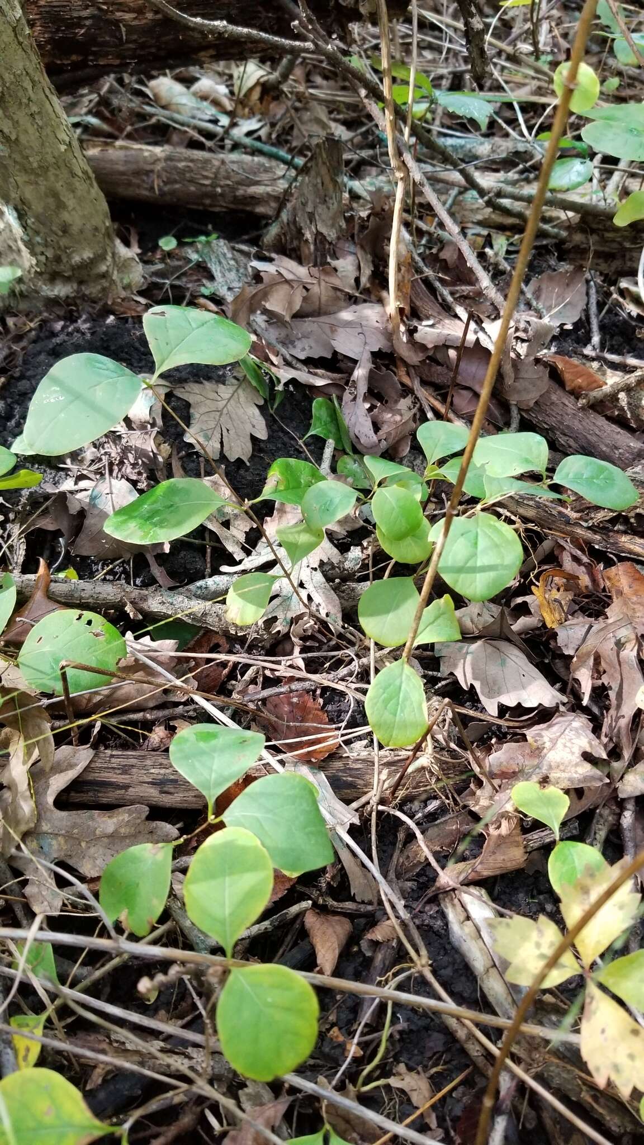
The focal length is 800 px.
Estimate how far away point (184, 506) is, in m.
0.439
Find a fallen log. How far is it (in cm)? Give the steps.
Position in the image: (190, 176)
Edges: (89, 165), (287, 188)
Size in the image = sqrt((287 - 89)^2 + (188 - 165)^2) = 199 px
Physical size ≈ 19.1 cm
Distance = focal length * physical size / size in the image = 800 * 19.1 / 199 = 76.8 cm
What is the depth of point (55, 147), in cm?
59.2
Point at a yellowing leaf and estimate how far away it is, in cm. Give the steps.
Position in the image: (603, 916)
Edges: (585, 965), (623, 859)
Size in the image = sqrt((623 - 585)^2 + (965 - 859)^2) = 113 px
Physical size ≈ 4.6 cm
Distance = focal length * physical size / size in the image = 800 * 4.6 / 113 = 32.6 cm
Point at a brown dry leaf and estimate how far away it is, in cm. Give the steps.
Position in the image: (77, 831)
Edges: (24, 892), (136, 804)
Size in the image = sqrt((136 - 24)^2 + (892 - 804)^2) = 142 px
Physical size ≈ 7.8 cm
Distance = focal length * physical size / size in the image = 800 * 7.8 / 142 = 43.9 cm
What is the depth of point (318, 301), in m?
0.676
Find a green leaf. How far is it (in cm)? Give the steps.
Position in the image: (227, 884)
Edges: (218, 941), (259, 781)
Size in the image = sqrt((259 - 218)^2 + (941 - 781)^2) = 165 px
Physical size ≈ 6.7 cm
Distance = focal length * physical size / size in the image = 800 * 6.7 / 165 = 32.5 cm
